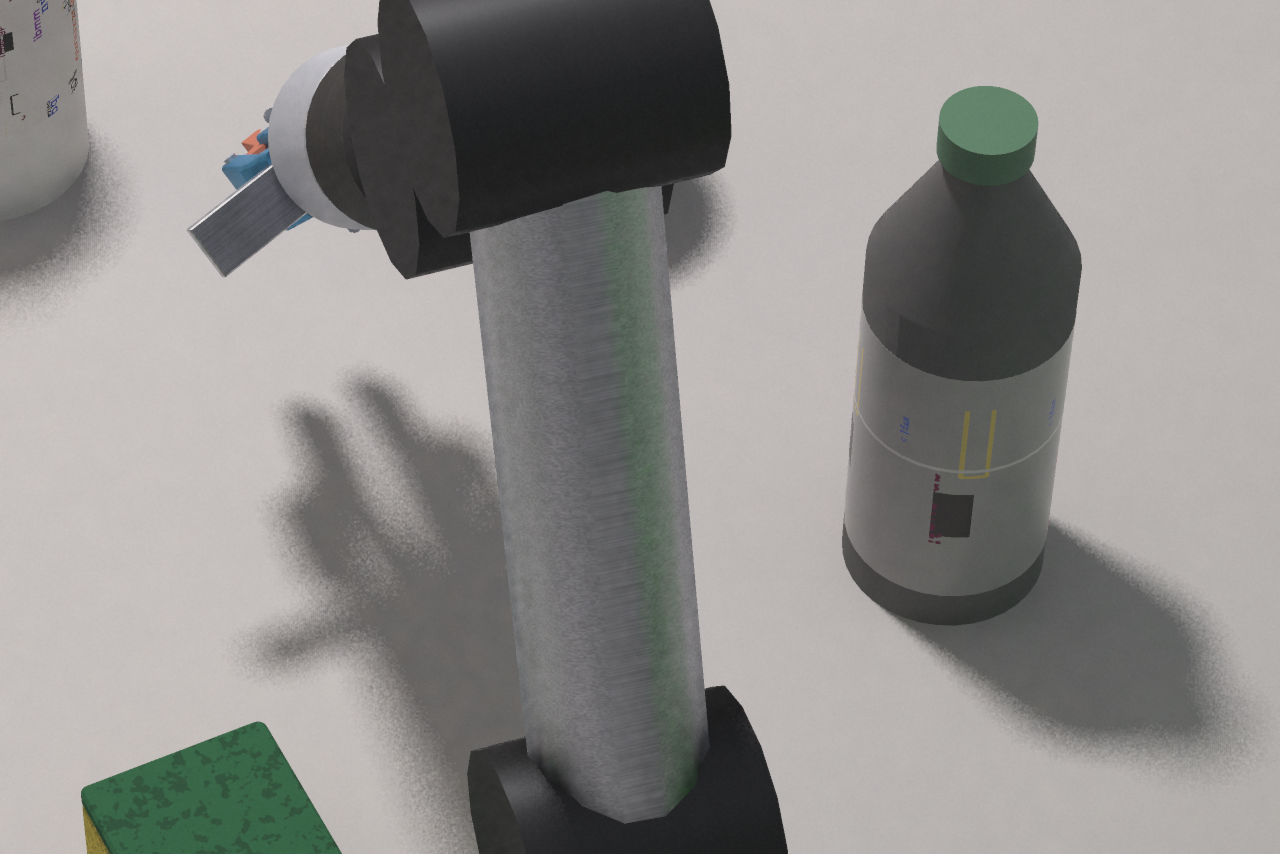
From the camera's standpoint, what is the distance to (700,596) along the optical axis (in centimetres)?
155.0

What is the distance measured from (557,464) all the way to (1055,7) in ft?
1.85

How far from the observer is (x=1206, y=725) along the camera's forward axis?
1519 mm

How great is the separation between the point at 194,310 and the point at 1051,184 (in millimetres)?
309

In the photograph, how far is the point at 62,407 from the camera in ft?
5.25

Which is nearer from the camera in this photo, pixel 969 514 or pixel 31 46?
pixel 969 514

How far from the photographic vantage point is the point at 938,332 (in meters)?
1.44

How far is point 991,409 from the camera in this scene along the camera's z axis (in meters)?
1.47

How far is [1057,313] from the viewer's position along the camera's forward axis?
4.759ft

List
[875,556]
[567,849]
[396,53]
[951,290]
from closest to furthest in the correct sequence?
1. [396,53]
2. [567,849]
3. [951,290]
4. [875,556]

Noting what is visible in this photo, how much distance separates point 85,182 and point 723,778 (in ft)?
1.53

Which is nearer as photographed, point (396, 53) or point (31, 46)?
point (396, 53)

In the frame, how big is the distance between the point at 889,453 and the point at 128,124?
0.35 meters

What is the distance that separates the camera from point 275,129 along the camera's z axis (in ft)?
4.74

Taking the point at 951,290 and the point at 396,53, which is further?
the point at 951,290

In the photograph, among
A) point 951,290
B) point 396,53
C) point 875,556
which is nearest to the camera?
point 396,53

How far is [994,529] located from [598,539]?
293 millimetres

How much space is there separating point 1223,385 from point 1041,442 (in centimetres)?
14.6

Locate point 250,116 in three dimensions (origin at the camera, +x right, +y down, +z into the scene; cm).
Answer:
(-14.0, -11.2, 169.8)

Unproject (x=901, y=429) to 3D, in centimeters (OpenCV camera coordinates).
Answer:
(8.2, 0.1, 148.4)

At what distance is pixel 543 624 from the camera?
1268 millimetres

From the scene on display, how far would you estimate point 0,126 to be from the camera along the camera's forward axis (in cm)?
162.7

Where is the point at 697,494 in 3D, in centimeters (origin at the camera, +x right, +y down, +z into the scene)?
(1.9, 2.3, 158.1)
